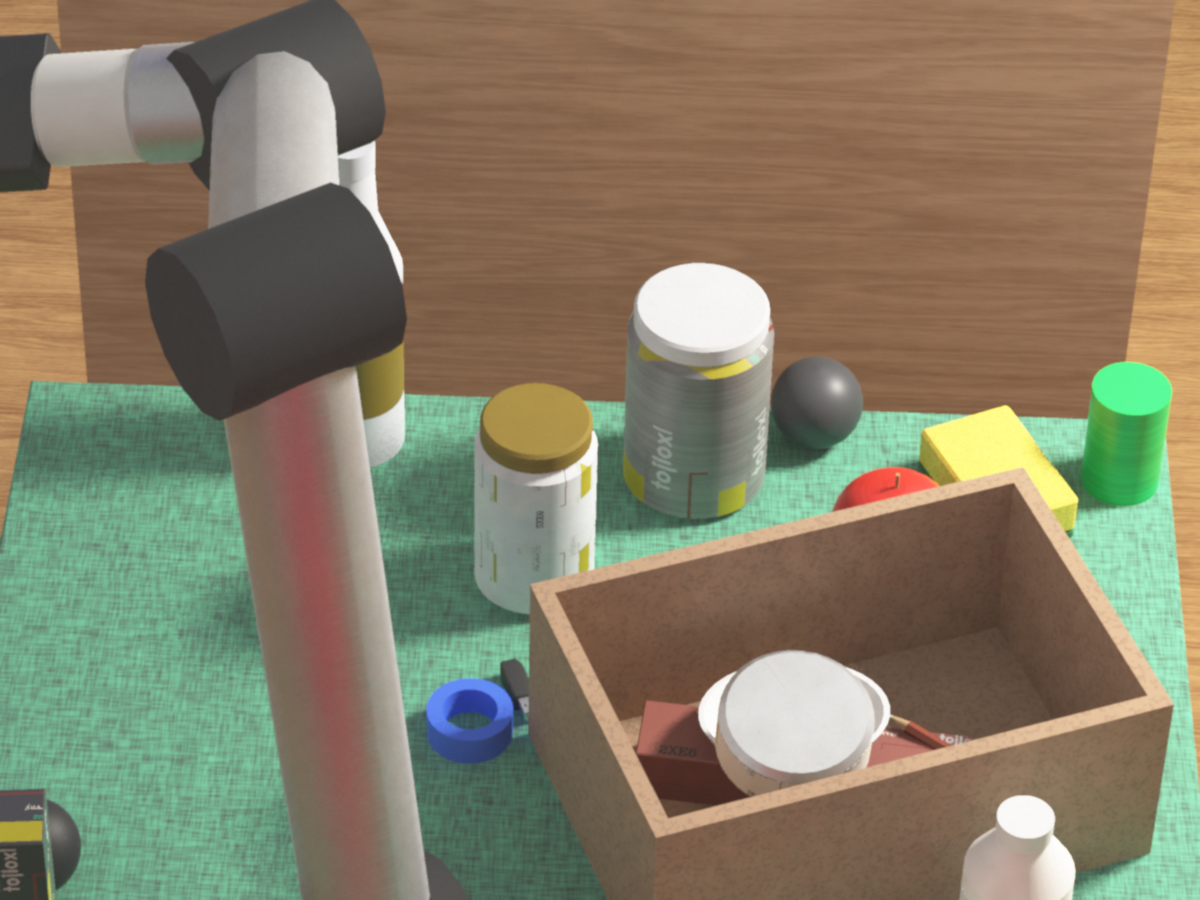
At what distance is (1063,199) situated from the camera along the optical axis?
2.928 m

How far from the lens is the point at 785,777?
7.633ft

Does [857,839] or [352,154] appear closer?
[857,839]

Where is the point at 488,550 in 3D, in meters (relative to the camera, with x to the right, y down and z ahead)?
(-0.065, 0.059, 2.540)

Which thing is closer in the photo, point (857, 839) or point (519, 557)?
point (857, 839)

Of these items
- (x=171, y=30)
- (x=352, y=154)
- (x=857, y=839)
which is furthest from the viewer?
(x=171, y=30)

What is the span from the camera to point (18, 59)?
232.3 centimetres

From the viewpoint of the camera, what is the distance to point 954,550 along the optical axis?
2.504m

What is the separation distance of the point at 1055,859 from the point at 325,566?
493 mm

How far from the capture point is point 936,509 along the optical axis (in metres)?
2.475

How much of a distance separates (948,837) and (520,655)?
309 millimetres

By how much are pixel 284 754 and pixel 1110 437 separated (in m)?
0.721

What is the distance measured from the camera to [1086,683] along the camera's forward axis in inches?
96.24

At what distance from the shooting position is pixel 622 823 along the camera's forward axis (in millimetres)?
2337

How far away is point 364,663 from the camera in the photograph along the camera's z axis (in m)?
2.038

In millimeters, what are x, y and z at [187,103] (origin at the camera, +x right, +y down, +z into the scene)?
(-216, -181, 2273)

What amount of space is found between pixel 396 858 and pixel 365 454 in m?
0.221
